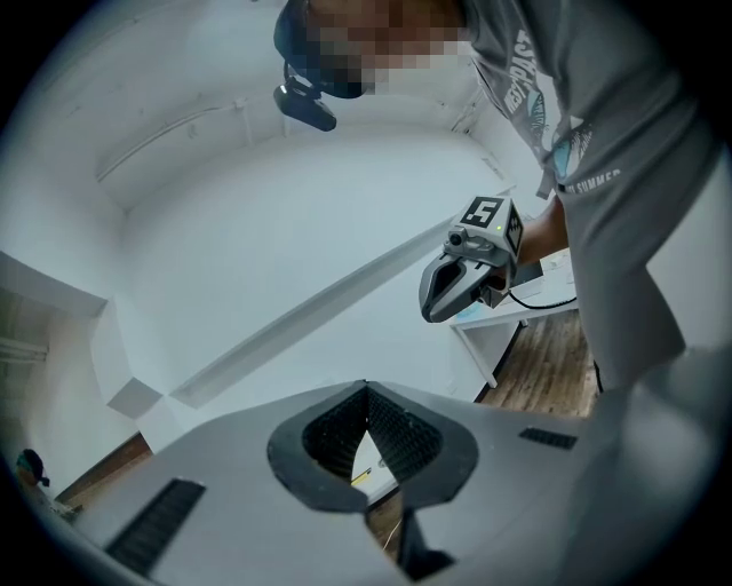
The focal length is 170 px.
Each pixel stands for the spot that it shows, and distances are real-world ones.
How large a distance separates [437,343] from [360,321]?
1.900 feet

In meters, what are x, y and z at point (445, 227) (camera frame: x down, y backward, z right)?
(-0.575, -1.331, 0.660)

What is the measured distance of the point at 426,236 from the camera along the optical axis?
1227 millimetres

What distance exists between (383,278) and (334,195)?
0.625 metres

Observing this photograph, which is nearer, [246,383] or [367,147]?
[246,383]

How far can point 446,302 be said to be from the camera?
0.193 metres

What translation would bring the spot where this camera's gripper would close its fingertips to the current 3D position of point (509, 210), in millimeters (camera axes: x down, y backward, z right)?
(-157, -52, 165)

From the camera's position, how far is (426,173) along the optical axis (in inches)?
53.30

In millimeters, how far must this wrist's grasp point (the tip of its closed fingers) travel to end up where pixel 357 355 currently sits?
903

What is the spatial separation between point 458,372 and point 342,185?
157.4 cm

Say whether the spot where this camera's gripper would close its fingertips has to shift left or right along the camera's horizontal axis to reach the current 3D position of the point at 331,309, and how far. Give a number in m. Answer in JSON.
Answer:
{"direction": "left", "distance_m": 0.212}

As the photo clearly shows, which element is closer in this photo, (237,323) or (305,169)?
(237,323)

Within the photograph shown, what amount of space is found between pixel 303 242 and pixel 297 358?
2.071 ft

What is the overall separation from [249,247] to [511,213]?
3.338 ft

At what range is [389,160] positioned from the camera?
1.245m

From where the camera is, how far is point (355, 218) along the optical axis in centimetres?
100.8

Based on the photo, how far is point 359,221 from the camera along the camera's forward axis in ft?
3.325

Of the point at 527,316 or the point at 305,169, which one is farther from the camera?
the point at 305,169

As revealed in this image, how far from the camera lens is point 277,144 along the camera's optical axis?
3.172 feet

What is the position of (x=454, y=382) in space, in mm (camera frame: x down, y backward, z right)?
(658, -1132, 654)

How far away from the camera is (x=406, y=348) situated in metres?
1.060

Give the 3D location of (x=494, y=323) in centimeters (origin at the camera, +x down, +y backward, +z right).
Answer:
(17.3, -91.4, 78.2)

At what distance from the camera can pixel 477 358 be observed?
1.208m

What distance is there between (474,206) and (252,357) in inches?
41.95

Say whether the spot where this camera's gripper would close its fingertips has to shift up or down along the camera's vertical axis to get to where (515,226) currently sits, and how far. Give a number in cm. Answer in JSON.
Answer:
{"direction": "up", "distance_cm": 14.1}
